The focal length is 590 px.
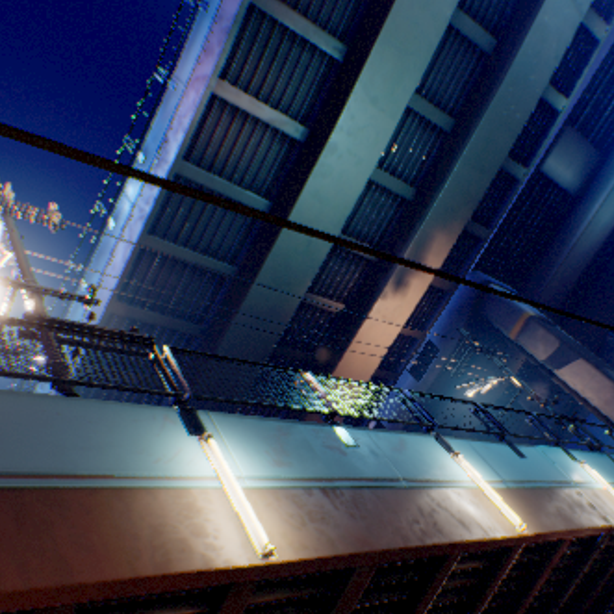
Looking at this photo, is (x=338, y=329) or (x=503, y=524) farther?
(x=338, y=329)

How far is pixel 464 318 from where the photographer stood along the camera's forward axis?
29181 millimetres

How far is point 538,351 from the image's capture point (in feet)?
85.6

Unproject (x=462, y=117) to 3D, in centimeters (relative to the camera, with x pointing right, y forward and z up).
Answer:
(601, 2267, 711)

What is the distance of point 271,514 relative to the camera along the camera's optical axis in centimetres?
672

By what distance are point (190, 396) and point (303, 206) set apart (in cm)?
1335

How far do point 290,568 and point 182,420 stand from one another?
92.2 inches

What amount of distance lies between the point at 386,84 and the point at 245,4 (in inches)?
180

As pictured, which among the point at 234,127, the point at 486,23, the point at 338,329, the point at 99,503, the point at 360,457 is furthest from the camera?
the point at 338,329

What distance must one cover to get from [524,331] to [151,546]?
24.4 metres

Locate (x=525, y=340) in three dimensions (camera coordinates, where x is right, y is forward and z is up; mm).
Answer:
(10391, 26783, -1568)

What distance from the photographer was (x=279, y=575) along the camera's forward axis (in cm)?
668

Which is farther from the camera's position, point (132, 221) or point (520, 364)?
point (520, 364)

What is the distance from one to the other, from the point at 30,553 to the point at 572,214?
102ft

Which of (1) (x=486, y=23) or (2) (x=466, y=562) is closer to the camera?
(2) (x=466, y=562)

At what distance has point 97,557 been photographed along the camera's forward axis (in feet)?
17.3

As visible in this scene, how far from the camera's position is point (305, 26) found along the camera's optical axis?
19082mm

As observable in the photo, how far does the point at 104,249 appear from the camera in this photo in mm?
22255

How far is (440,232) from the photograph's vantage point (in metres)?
23.8

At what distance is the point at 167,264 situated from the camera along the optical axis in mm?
21450

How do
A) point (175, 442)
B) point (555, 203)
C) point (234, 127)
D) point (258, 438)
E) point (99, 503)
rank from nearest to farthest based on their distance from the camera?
point (99, 503) < point (175, 442) < point (258, 438) < point (234, 127) < point (555, 203)

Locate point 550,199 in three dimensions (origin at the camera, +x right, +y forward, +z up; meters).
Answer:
(12.65, 29.81, 5.58)

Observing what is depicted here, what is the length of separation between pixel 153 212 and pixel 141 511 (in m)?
15.3
